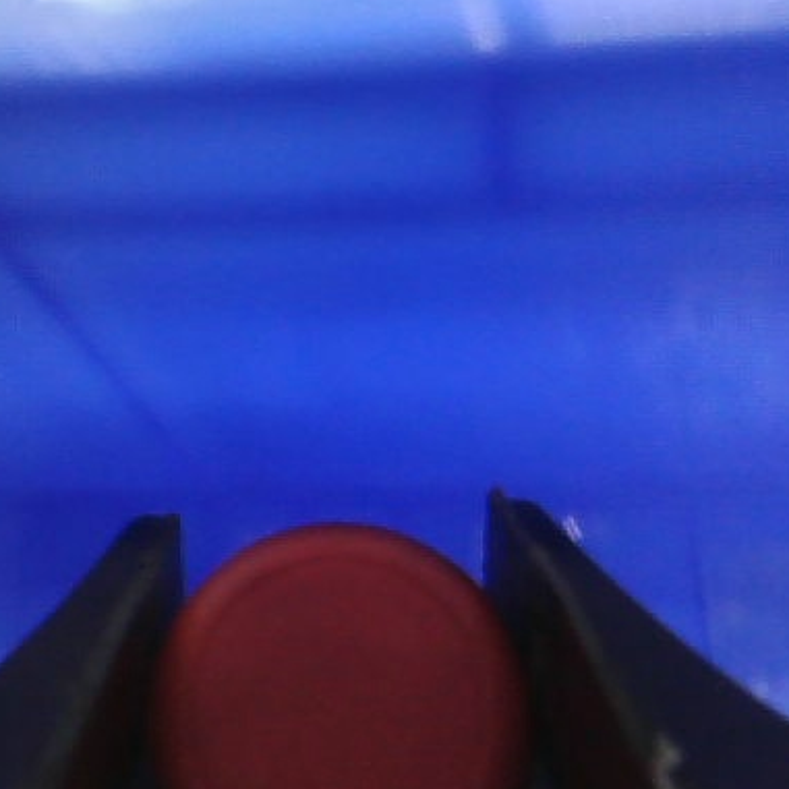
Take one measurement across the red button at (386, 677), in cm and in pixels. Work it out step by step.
True span ≈ 3.4 cm
Endpoints: (158, 677), (520, 677)
Span in the image = 520 − 158 = 362 px
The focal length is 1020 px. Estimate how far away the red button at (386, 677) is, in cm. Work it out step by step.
Depth = focal length × true span ÷ span in the image = 1020 × 3.4 ÷ 362 = 9.6 cm
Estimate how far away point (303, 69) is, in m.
0.117
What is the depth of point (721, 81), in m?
0.116
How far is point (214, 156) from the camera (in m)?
0.132
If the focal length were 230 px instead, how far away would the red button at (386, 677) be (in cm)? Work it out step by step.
Depth = focal length × true span ÷ span in the image = 230 × 3.4 ÷ 362 = 2.2 cm
